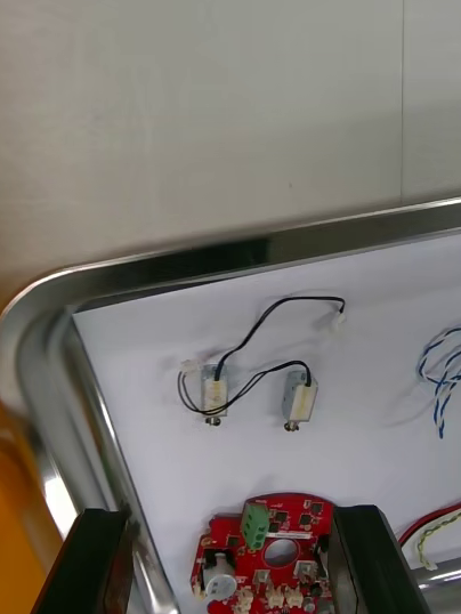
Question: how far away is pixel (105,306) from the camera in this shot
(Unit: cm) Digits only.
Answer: 17.7

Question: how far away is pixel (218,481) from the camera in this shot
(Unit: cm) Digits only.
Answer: 22.1

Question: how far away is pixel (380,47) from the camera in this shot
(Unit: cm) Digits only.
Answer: 15.6

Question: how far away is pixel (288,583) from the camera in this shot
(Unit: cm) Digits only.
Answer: 24.5

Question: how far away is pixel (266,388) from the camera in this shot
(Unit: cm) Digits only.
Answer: 20.4

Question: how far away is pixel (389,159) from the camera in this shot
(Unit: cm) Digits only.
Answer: 17.2

